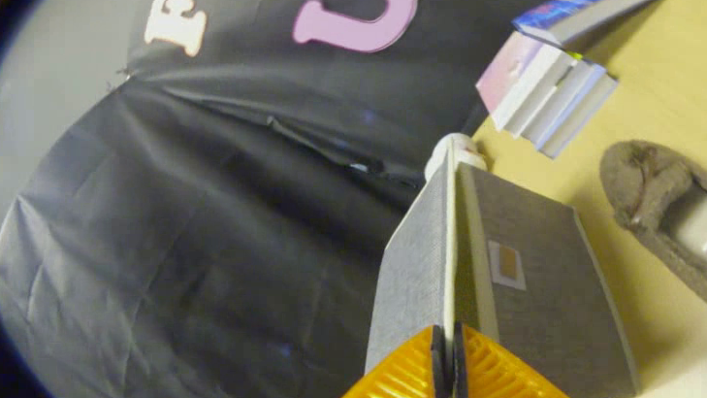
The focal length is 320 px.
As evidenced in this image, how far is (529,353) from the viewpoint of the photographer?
14.4 cm

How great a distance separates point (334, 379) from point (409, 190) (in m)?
0.71

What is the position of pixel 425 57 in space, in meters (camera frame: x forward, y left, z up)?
(0.756, -0.166, 0.433)

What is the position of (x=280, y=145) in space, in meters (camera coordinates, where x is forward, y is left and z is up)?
(0.972, 0.235, 0.189)

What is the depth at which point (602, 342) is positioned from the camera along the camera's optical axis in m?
0.16

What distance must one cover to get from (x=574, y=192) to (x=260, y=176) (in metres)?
0.78

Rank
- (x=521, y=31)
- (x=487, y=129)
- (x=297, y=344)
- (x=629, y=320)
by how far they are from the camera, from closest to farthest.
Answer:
1. (x=629, y=320)
2. (x=521, y=31)
3. (x=297, y=344)
4. (x=487, y=129)

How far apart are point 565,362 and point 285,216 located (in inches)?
28.42

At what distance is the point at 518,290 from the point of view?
0.18 meters

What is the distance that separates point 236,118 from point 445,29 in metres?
0.71

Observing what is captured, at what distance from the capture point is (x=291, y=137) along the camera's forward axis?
1.01 metres

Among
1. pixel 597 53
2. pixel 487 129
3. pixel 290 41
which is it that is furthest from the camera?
pixel 290 41

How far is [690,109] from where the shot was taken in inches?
6.63

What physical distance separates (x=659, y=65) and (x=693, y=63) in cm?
5.7

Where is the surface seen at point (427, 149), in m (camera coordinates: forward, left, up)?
(0.970, -0.226, 0.182)

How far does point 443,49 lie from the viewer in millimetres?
725

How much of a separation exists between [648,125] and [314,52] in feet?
2.72

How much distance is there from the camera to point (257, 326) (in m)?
0.58

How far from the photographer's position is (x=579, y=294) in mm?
196

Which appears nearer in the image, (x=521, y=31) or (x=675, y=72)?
(x=675, y=72)

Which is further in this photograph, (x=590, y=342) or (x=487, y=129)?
(x=487, y=129)

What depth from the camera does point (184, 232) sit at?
0.68 metres

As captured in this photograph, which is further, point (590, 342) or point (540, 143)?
point (540, 143)
